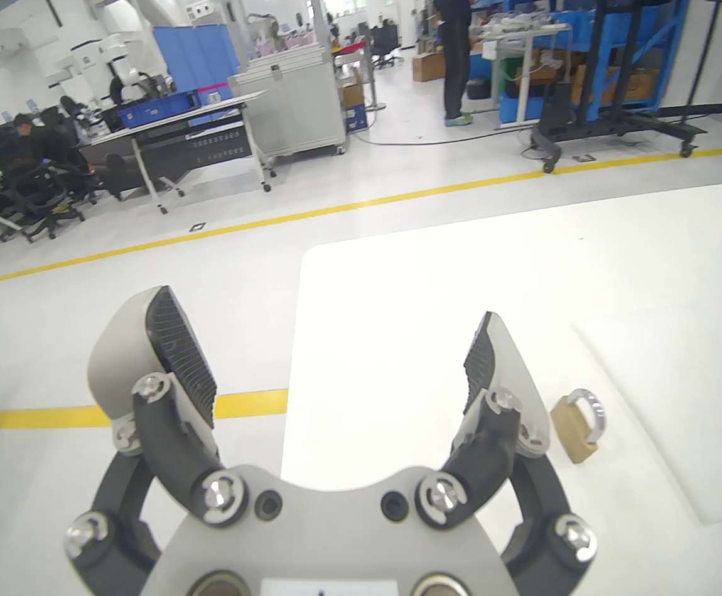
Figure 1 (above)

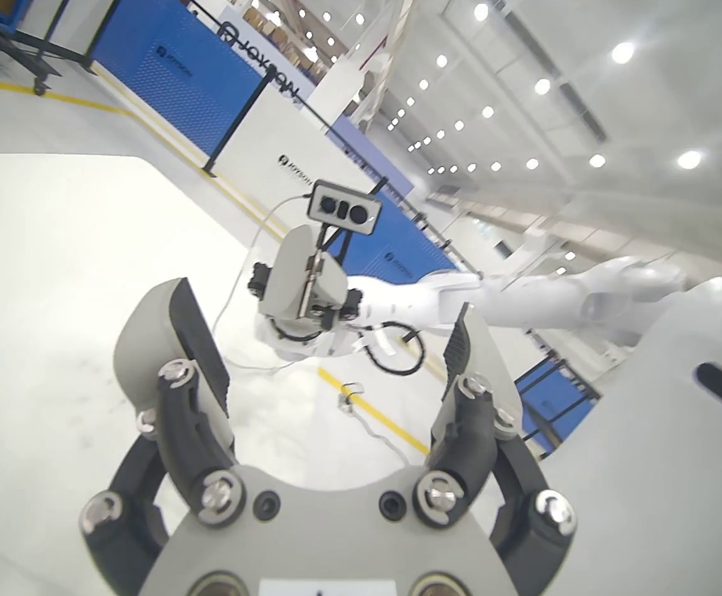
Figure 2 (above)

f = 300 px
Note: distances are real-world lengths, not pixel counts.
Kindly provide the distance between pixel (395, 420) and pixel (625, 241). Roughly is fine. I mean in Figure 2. 15 feet
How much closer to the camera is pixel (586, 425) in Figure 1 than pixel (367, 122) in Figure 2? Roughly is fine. 19 feet
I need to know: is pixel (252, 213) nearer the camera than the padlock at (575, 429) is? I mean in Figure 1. No
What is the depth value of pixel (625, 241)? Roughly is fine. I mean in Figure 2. 15 feet
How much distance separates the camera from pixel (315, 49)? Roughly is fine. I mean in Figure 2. 18 feet
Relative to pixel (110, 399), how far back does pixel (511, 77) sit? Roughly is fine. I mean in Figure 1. 9 feet
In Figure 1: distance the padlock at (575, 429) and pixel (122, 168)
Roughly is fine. 13 feet
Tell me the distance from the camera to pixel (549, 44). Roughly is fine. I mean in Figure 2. 12 feet
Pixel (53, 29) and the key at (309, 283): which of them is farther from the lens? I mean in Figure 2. Pixel (53, 29)
